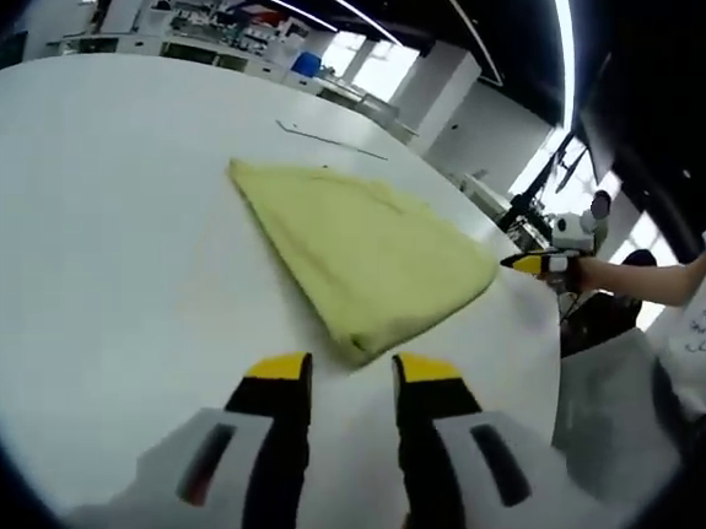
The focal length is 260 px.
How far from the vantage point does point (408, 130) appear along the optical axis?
339.6cm

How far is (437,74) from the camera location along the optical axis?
3.413m

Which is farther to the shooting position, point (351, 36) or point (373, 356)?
point (351, 36)

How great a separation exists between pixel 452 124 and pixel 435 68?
1378mm

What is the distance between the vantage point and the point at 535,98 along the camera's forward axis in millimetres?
3151

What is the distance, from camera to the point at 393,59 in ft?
15.192

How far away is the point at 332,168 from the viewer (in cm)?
34.1

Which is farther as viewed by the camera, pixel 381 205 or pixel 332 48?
pixel 332 48

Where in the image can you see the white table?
[92,241]

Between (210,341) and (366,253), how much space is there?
0.489 feet

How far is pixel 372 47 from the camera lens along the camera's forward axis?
4845mm

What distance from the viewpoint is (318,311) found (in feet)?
0.496

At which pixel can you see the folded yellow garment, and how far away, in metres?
(362, 253), 0.221 metres

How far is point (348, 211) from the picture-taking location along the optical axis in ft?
0.864

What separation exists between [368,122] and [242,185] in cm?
105.1

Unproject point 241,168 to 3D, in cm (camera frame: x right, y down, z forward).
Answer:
(-10.8, -9.1, 22.1)

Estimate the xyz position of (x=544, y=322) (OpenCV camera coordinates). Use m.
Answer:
(0.366, 0.118, 0.389)

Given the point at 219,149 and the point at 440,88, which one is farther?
the point at 440,88

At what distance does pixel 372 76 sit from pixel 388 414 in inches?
262.50
